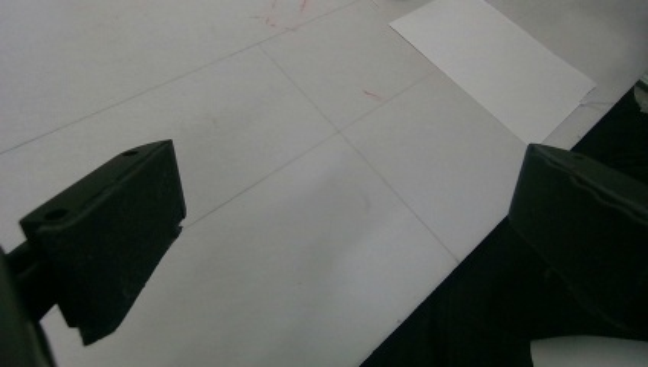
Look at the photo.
In this image, the depth of the paper @ (495, 64) is roughly 26.6 centimetres.
Between the surface at (609, 139) and the surface at (159, 188), the one more in the foreground is the surface at (159, 188).
The camera is separated from the surface at (462, 294) by 19.8 centimetres.
Depth-wise, the surface at (327, 142) exceeds the surface at (132, 311) by 5.8 centimetres.
In camera coordinates, the surface at (398, 308) has a depth of 17.0 centimetres.
